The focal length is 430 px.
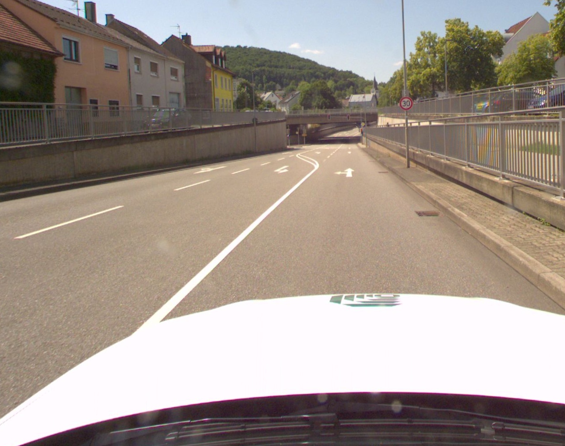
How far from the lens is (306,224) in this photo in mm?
7860

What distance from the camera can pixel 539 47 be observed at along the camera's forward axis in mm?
42677

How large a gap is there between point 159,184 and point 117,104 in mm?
20592

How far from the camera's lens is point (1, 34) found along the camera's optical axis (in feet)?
72.3

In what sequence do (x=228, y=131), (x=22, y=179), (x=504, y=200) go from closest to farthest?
(x=504, y=200) < (x=22, y=179) < (x=228, y=131)

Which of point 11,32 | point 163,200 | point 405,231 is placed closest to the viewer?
point 405,231

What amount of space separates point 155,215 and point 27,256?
2.86 m

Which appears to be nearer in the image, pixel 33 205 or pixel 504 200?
pixel 504 200

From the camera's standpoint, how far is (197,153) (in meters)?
28.6

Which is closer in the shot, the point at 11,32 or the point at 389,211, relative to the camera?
the point at 389,211

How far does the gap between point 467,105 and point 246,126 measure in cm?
2359

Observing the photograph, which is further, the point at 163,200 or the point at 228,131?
the point at 228,131

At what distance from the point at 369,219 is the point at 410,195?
11.1 ft

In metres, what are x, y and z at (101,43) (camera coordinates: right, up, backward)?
(-12.33, 12.31, -30.65)

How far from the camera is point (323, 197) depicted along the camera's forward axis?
1098 centimetres

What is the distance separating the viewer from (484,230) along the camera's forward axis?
582 centimetres

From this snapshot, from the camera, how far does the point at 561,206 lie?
5.28 metres

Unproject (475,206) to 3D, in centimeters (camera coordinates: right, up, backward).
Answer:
(365, 26, -777)

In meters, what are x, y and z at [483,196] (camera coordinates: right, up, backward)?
(4.30, 0.49, -8.70)

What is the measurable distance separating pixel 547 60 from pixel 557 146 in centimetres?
5015

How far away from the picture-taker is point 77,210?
1059 centimetres

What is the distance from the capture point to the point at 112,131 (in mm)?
19048

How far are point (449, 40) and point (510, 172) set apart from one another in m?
22.7
